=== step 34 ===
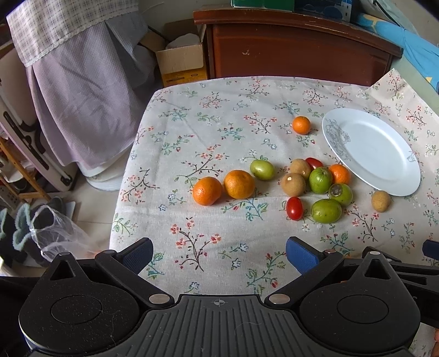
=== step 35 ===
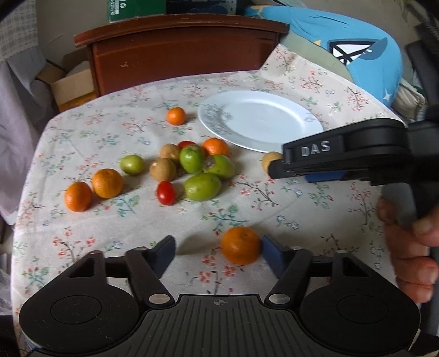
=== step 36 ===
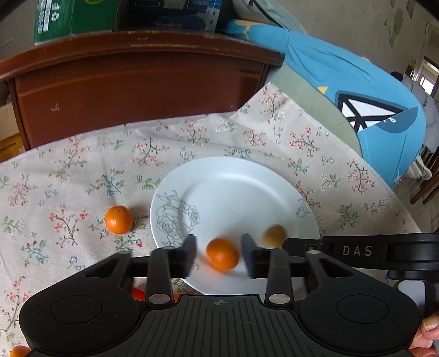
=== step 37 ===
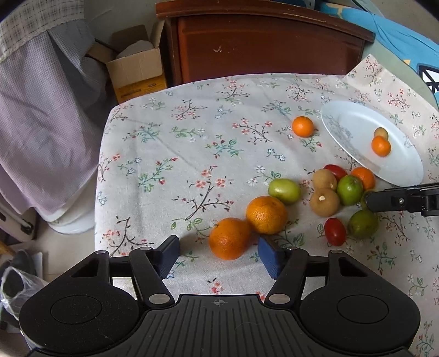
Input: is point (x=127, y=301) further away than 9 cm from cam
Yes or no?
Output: no
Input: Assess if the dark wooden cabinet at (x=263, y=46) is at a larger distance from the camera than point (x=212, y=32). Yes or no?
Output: yes
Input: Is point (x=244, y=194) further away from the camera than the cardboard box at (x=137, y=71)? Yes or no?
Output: no
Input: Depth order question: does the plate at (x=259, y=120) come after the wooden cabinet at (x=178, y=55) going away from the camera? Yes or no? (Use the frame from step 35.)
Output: no
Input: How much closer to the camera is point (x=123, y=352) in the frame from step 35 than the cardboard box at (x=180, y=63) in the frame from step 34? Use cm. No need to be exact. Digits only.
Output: 43
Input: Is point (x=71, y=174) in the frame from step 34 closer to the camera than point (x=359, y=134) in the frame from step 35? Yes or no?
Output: no
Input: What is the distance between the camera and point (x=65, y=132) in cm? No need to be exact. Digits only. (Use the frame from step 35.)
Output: 29
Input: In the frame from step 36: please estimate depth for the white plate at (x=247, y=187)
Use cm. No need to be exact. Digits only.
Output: 28
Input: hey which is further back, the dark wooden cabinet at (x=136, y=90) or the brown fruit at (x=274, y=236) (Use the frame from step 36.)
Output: dark wooden cabinet
